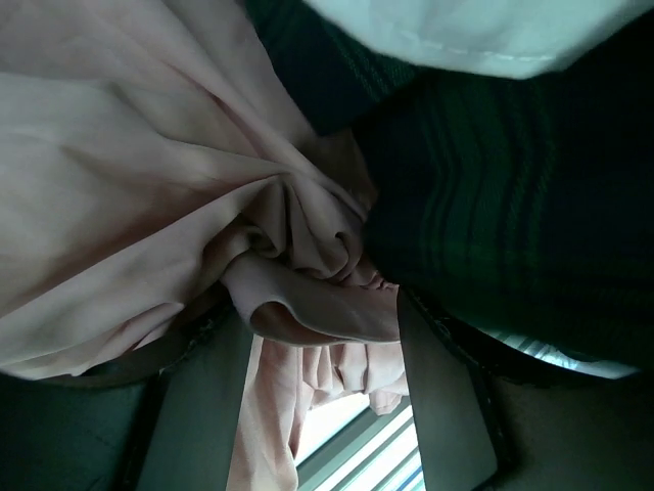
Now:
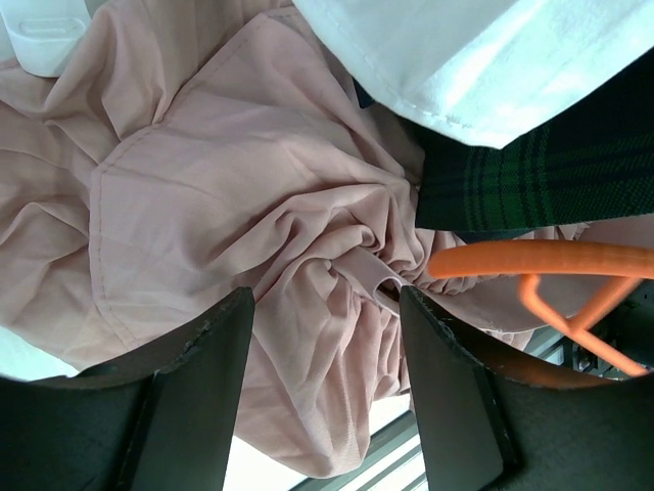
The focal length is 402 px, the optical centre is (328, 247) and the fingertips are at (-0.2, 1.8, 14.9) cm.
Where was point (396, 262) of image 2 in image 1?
[304, 270]
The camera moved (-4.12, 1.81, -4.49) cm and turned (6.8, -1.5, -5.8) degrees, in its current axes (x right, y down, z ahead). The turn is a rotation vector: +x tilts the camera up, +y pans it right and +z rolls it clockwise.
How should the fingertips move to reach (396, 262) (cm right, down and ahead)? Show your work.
In image 1: (304, 270)
Lens distortion: small
Without the rotation = (304, 270) rotated by (-6.8, 1.5, 5.8) degrees = (310, 316)
Disparity in x = 310 - 396 = -86 px
Pixels from centre = 310 - 328 = -18 px
Depth = (focal length · move right - pixels from centre · move ahead) / disparity = (402 · (-4.12) - (-18) · (-4.49)) / (-86) = (-1656.24 - 80.82) / (-86) = -1737.06 / (-86) = 20.2 cm
Right of the camera = (x - centre x) · depth / focal length = (396 - 328) · 20.2 / 402 = 3.4 cm
Down from the camera = (y - centre y) · depth / focal length = (262 - 247) · 20.2 / 402 = 0.8 cm
Offset = (right, down, depth) - fingertips = (3.4, 0.8, 20.2) - (-0.2, 1.8, 14.9) = (3.6, -1.0, 5.3) cm
Between the fingers? no
